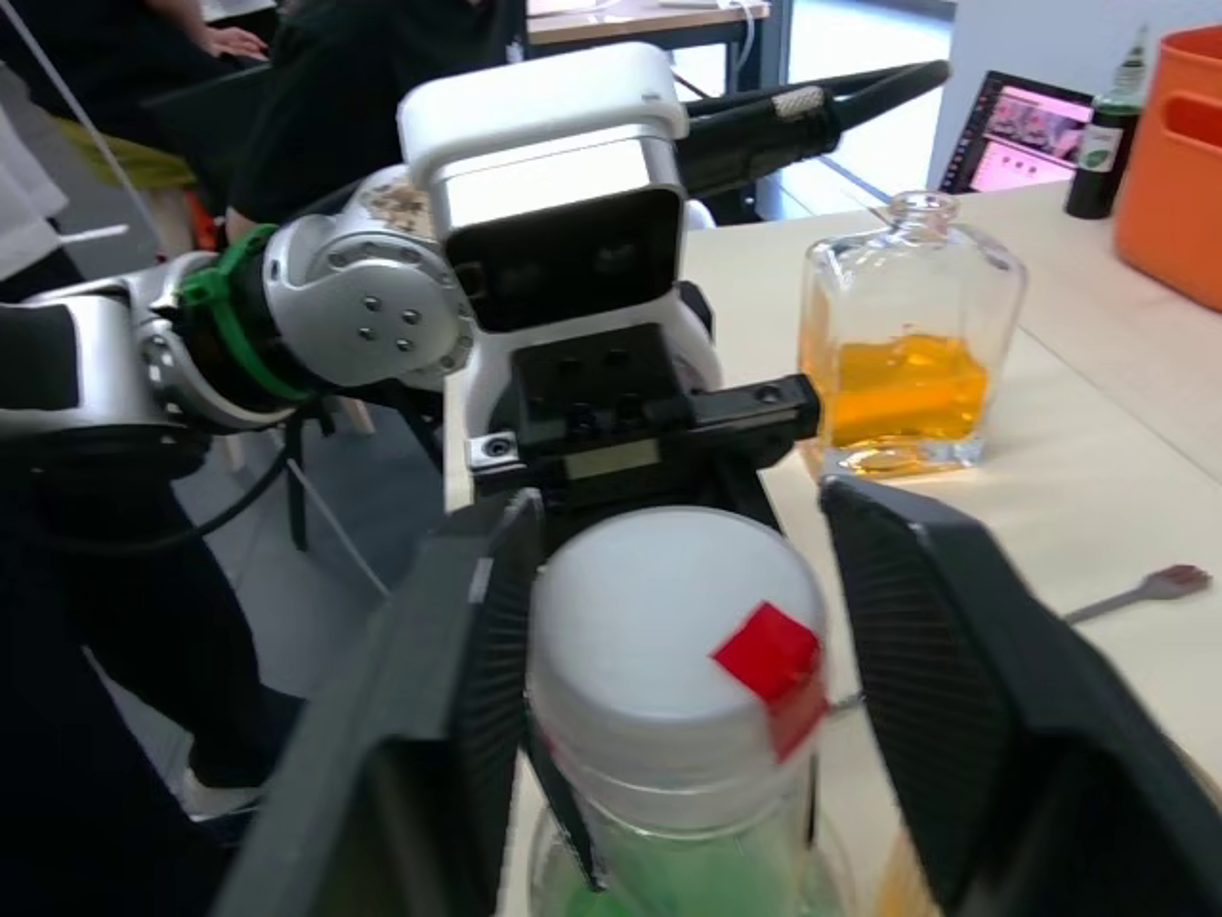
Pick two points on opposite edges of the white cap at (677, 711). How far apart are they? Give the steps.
Actual size ≈ 4.0 cm
Endpoints: (677, 507), (677, 828)
Apparent size = 828 - 507 = 321 px
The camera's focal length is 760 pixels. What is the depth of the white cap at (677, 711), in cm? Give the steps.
Depth = focal length · actual size / apparent size = 760 · 4.0 / 321 = 9.5 cm
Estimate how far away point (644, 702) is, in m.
0.084
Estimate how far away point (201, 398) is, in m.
0.261
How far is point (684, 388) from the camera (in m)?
0.165
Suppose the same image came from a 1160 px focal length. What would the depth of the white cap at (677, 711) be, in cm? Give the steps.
Depth = focal length · actual size / apparent size = 1160 · 4.0 / 321 = 14.5 cm
